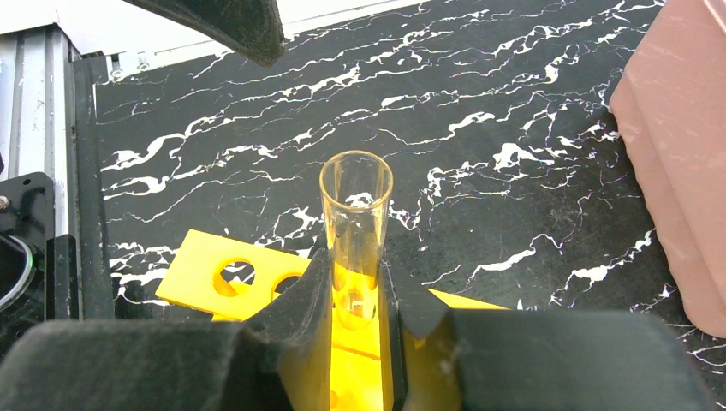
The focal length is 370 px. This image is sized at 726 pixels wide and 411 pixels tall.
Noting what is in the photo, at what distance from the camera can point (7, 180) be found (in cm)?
32.4

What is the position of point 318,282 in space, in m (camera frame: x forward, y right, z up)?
(0.107, -0.013, -0.021)

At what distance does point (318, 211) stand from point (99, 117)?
0.251 metres

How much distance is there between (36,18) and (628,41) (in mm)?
693

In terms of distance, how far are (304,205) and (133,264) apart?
0.141 metres

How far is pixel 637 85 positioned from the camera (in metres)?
0.329

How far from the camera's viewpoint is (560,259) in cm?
29.5

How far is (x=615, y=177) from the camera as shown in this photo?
33.8cm

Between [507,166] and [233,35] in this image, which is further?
[507,166]

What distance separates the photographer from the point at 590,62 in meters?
0.422

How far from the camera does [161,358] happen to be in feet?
0.105

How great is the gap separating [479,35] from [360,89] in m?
0.174

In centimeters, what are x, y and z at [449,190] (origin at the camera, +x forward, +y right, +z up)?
(32.8, 7.6, 1.7)

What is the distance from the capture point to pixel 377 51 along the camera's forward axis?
426mm

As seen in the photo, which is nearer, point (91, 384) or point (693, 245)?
point (91, 384)

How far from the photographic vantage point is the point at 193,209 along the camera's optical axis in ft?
1.029

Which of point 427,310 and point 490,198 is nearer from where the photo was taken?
point 427,310
